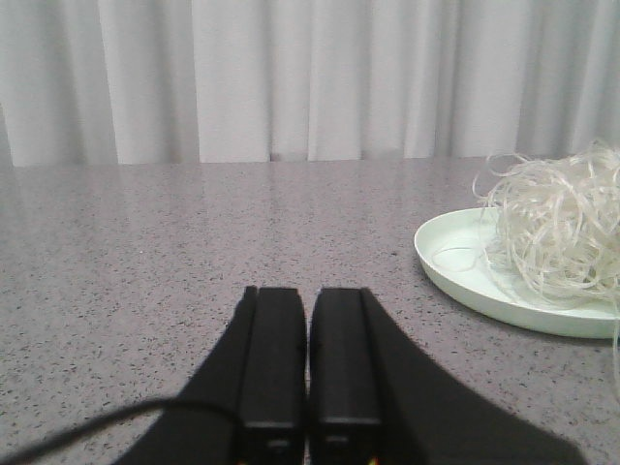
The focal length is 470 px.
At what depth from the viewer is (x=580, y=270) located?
287 millimetres

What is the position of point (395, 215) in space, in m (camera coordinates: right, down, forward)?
(0.087, 0.005, 0.486)

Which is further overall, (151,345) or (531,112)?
(531,112)

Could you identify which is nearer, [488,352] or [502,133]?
[488,352]

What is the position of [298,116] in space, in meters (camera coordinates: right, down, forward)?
(-0.018, -0.142, 0.714)

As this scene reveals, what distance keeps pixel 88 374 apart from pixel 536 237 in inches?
10.72

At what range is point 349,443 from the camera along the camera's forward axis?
7.7 centimetres

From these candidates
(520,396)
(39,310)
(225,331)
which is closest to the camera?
(225,331)

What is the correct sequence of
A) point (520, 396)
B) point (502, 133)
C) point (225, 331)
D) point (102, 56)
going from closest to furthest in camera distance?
point (225, 331)
point (520, 396)
point (102, 56)
point (502, 133)

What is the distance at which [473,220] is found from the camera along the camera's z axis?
429mm

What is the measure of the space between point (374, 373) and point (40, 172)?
725 mm

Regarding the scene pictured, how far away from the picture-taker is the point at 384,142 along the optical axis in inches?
29.11

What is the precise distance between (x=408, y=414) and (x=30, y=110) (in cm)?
75.8

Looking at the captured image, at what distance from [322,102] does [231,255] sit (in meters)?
0.362

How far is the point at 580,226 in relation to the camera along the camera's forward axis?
289 mm

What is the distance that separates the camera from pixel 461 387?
75 mm

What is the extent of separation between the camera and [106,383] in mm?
252

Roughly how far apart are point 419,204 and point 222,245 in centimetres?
22.3

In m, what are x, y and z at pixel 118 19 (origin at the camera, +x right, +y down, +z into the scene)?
(-0.259, -0.258, 0.645)

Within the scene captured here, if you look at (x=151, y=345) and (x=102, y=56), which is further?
(x=102, y=56)

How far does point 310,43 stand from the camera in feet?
2.202

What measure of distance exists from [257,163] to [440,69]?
304 millimetres

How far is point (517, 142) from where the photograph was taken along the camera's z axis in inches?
29.12
